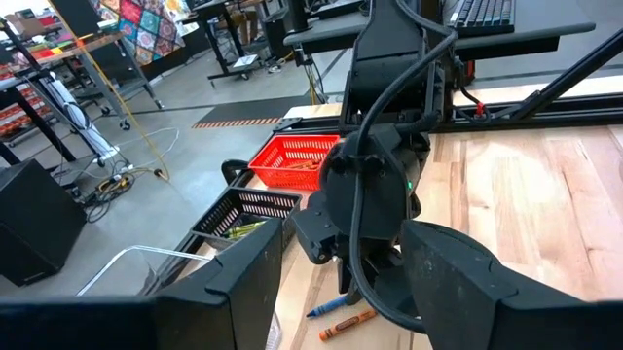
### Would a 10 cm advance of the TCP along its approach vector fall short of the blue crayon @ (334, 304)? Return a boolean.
true

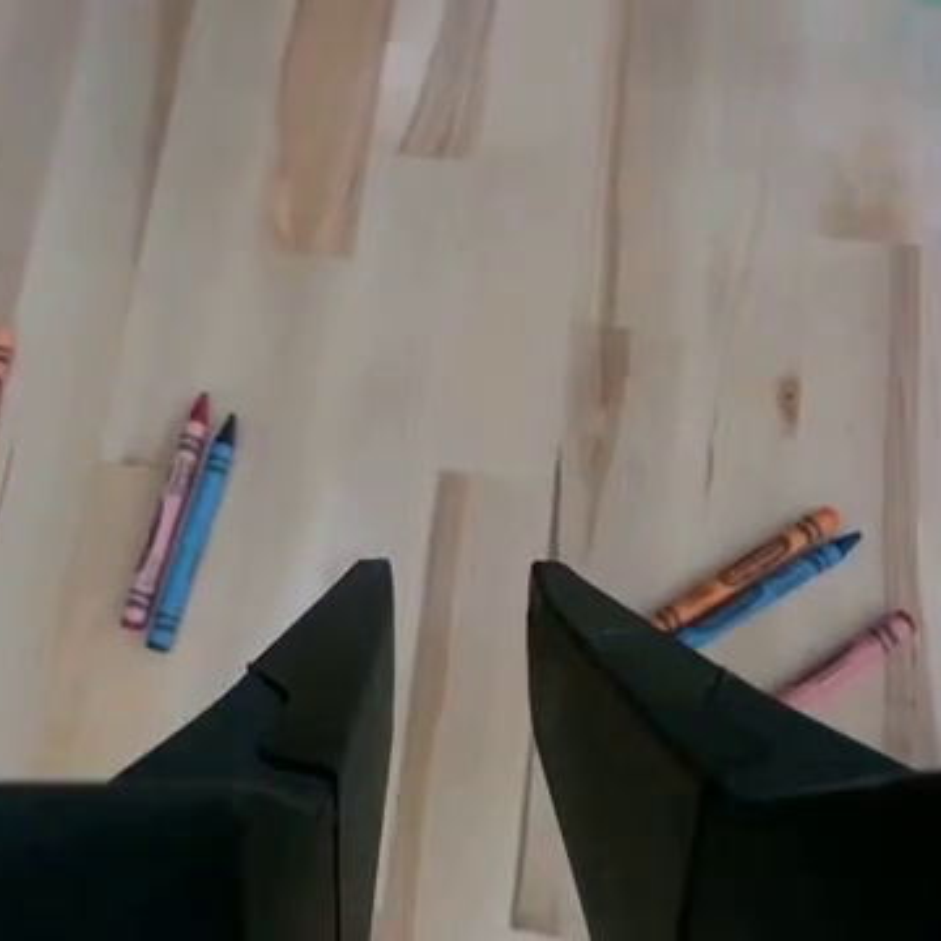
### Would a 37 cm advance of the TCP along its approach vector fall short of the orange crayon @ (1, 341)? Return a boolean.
false

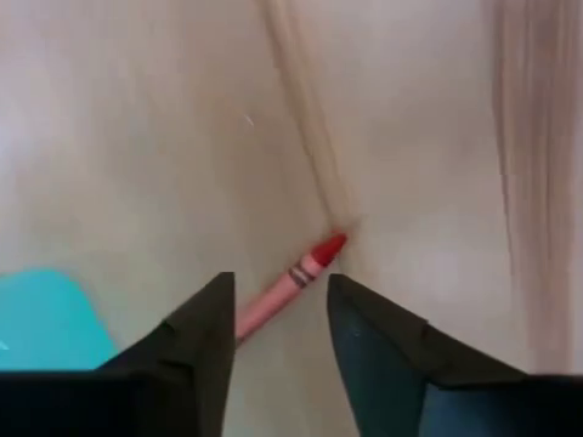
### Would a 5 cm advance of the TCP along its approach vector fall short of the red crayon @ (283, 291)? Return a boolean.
false

